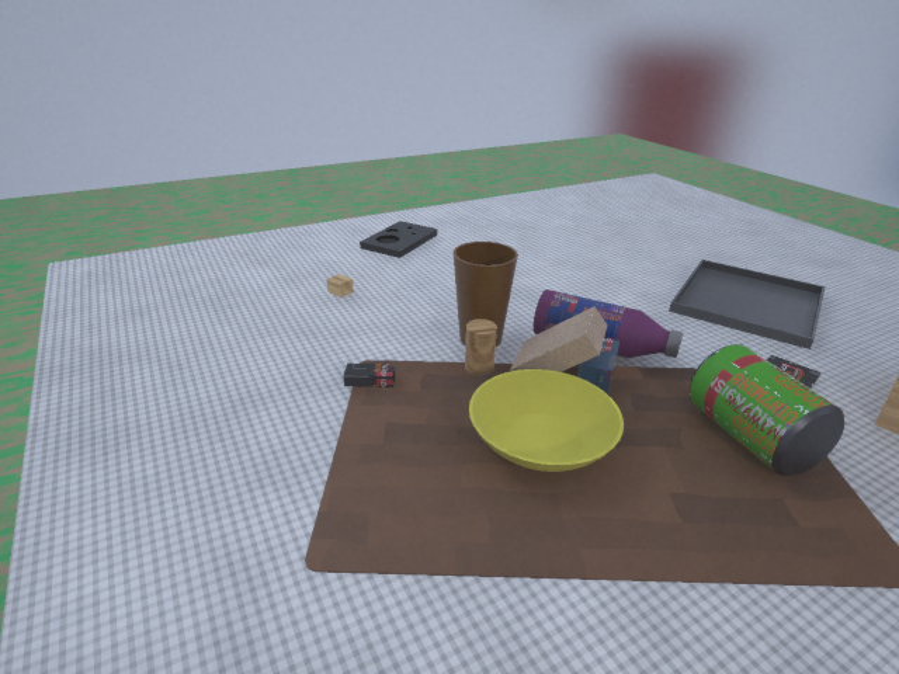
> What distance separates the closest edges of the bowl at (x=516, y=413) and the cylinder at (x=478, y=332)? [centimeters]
5.0
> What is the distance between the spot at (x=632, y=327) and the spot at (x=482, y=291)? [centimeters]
16.9
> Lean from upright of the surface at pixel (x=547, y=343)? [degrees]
51
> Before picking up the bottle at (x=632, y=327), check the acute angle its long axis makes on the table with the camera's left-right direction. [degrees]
27
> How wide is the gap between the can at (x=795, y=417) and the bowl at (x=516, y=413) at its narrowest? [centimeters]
8.5
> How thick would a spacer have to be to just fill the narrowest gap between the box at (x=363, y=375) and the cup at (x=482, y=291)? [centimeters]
10.1
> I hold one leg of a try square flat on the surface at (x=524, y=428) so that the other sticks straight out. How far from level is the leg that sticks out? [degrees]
90
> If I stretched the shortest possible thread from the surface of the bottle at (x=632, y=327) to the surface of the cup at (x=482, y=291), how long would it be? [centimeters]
3.2
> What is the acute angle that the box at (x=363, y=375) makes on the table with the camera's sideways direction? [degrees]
2
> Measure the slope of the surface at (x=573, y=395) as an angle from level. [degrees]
52
